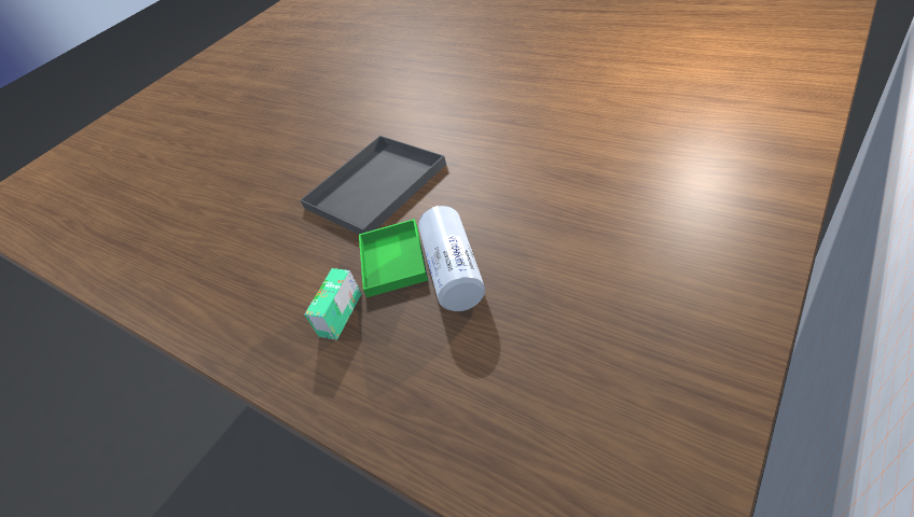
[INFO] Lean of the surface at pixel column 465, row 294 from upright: 0 degrees
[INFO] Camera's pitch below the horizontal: 45 degrees
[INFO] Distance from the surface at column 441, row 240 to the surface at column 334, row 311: 14.4 centimetres
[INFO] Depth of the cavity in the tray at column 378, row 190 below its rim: 1.5 centimetres
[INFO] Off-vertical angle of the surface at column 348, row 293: 0 degrees
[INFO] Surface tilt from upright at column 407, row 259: 90 degrees
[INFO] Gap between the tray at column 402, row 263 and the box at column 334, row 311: 0.6 centimetres
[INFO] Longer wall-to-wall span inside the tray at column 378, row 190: 17.1 centimetres
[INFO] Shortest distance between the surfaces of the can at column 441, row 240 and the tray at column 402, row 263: 0.7 centimetres
